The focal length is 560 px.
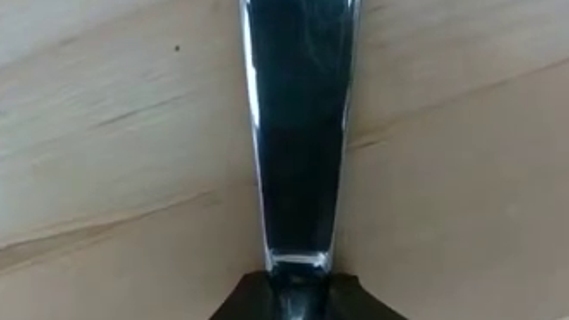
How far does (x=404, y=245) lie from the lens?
99 millimetres

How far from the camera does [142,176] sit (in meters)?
0.10

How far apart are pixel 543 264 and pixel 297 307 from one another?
43 mm

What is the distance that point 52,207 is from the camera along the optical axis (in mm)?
95

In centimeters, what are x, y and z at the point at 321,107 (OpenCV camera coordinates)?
(0.6, -0.8, 9.1)

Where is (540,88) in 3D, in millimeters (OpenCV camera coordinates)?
(40, -11, 94)

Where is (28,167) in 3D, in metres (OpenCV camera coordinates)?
(-0.045, 0.001, 0.094)

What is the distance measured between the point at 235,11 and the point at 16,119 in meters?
0.04

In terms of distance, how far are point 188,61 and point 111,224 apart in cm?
3.2

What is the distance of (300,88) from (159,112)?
24 millimetres

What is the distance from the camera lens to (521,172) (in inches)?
3.79

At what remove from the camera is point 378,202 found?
0.318ft

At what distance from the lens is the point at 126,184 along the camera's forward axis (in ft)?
0.31

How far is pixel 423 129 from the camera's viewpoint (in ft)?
0.31

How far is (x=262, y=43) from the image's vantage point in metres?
0.09

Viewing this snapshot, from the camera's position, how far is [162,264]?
98 mm

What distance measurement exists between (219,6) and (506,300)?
0.232 feet
